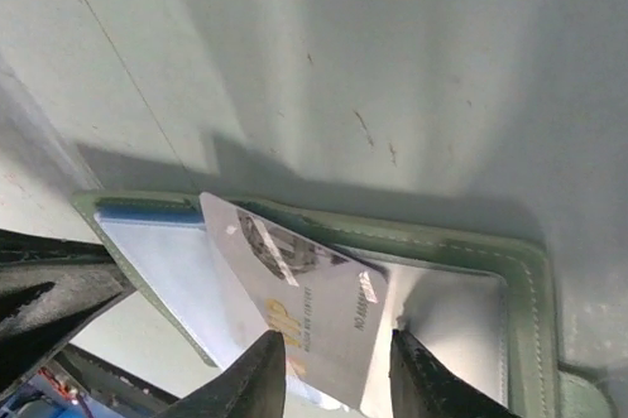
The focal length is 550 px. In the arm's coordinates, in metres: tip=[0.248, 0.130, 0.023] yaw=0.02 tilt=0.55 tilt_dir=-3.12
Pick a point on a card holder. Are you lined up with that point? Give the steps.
Card holder: pixel (470, 298)
Going straight down, the gripper lands at: (348, 323)
Error right in the picture ≈ 0.029 m
Error up in the picture ≈ 0.026 m
Picture right, in the arm's axes = (cos(yaw), sin(yaw)) = (cos(0.02), sin(0.02)) = (1.000, 0.020)
Picture up, in the arm's axes = (-sin(yaw), cos(yaw)) = (-0.020, 1.000)
Move = error right × picture right + error up × picture up = 0.029 × (1.000, 0.020) + 0.026 × (-0.020, 1.000) = (0.028, 0.027) m
Target = tip + move = (0.248, 0.130) + (0.028, 0.027) = (0.276, 0.157) m
Distance to move = √(0.028² + 0.027²) = 0.039 m
Lined up (within 0.02 m)? 0.039 ≥ 0.02, so no
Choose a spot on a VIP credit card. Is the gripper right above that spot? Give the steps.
VIP credit card: pixel (314, 293)
Going straight down, the gripper lands at: (348, 323)
Error right in the picture ≈ -0.011 m
Error up in the picture ≈ 0.007 m
Picture right, in the arm's axes = (cos(yaw), sin(yaw)) = (cos(0.02), sin(0.02)) = (1.000, 0.020)
Picture up, in the arm's axes = (-sin(yaw), cos(yaw)) = (-0.020, 1.000)
Move = error right × picture right + error up × picture up = -0.011 × (1.000, 0.020) + 0.007 × (-0.020, 1.000) = (-0.011, 0.007) m
Target = tip + move = (0.248, 0.130) + (-0.011, 0.007) = (0.237, 0.137) m
Distance to move = √((-0.011)² + 0.007²) = 0.013 m
Lined up (within 0.02 m)? 0.013 < 0.02, so yes
